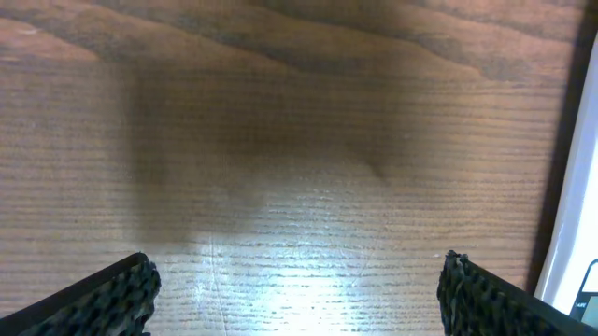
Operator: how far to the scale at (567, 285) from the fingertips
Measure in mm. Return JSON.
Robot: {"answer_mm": 126}
